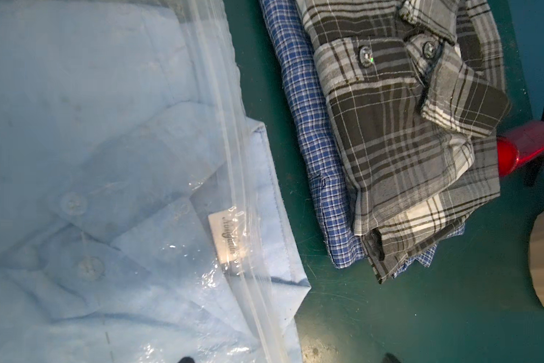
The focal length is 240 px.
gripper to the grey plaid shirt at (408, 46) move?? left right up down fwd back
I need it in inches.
Right: 3.8 inches, up: 4.2 inches, forward: 6.6 inches
